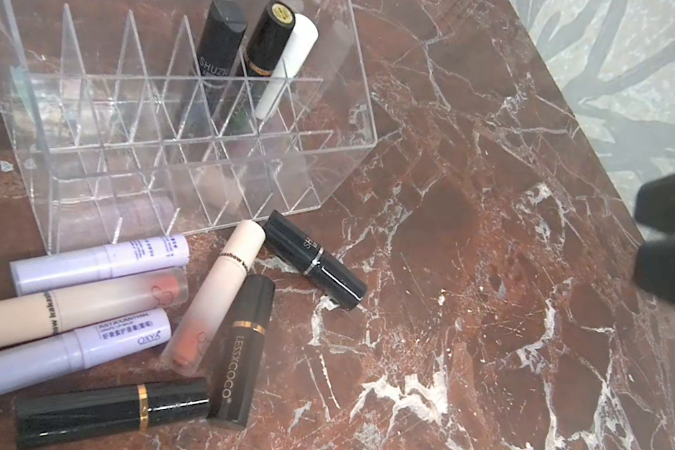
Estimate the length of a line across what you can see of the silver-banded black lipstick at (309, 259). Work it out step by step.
Real span ~ 7.5 cm
Endpoints: (265, 223), (360, 300)
Apparent span = sqrt((360 - 265)**2 + (300 - 223)**2) = 122 px
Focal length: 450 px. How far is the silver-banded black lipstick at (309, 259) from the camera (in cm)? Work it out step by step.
Depth = focal length * real span / apparent span = 450 * 7.5 / 122 = 27.7 cm
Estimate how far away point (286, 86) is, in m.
0.295
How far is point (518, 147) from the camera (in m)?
0.500
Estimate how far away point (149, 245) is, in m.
0.231
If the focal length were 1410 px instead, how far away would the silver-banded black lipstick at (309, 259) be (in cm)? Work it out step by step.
Depth = focal length * real span / apparent span = 1410 * 7.5 / 122 = 86.7 cm
